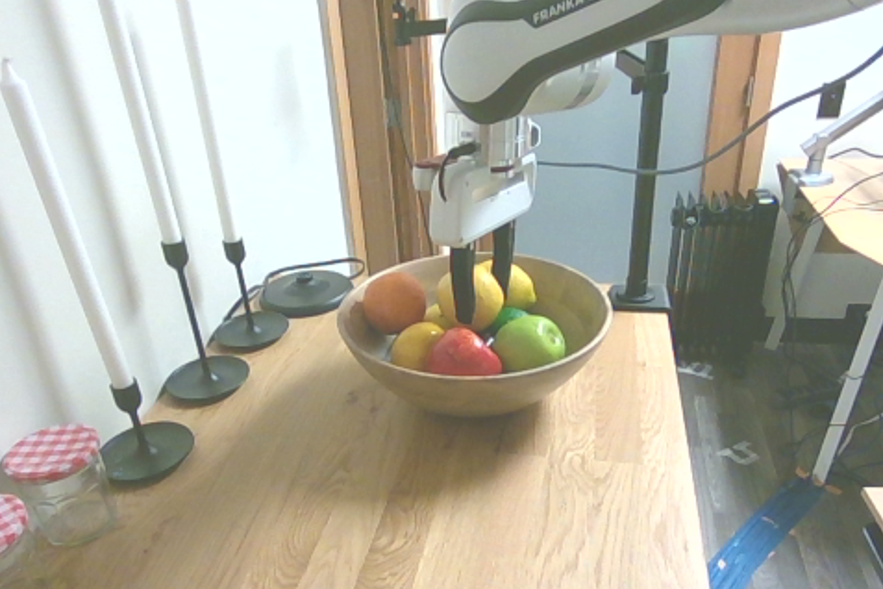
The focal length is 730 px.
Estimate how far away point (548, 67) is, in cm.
57.8
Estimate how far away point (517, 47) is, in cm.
58.5
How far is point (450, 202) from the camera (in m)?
0.723
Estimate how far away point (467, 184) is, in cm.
72.6
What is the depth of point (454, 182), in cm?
71.9
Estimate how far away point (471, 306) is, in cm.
81.0
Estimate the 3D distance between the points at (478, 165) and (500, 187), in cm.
6.5
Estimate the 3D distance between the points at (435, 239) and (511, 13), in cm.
23.2
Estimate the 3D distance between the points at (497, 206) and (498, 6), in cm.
24.0
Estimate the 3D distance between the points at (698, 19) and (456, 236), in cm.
29.4
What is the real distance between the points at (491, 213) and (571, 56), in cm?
24.2
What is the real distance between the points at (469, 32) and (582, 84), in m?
0.121
